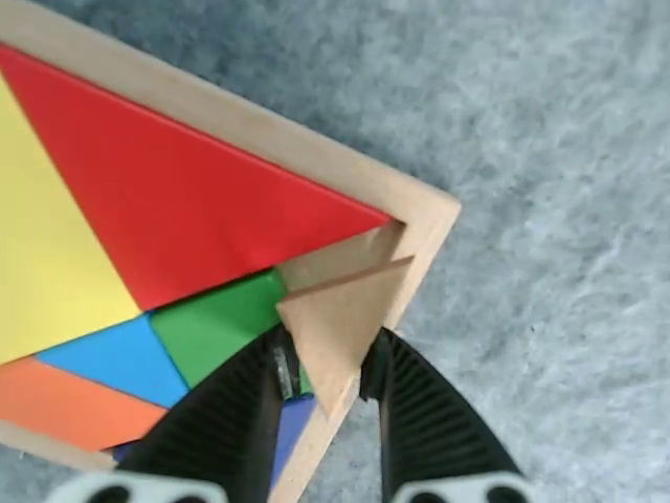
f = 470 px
The tan wooden triangle at (340, 313) lies at roughly 11.2 cm from the camera.
Pixel (116, 41) lies at roughly 10.2 cm from the camera.
Pixel (263, 397) lies at roughly 9.6 cm from the camera.
Pixel (8, 93) lies at roughly 10.4 cm from the camera.
Pixel (381, 258) lies at roughly 12.2 cm from the camera.
Pixel (486, 303) lies at roughly 12.9 cm from the camera.
As the crow flies, pixel (263, 397) to the tan wooden triangle at (340, 313) is 2.6 cm.
Comparing how far pixel (434, 328) and pixel (406, 405) are from the camera, the farther is pixel (434, 328).
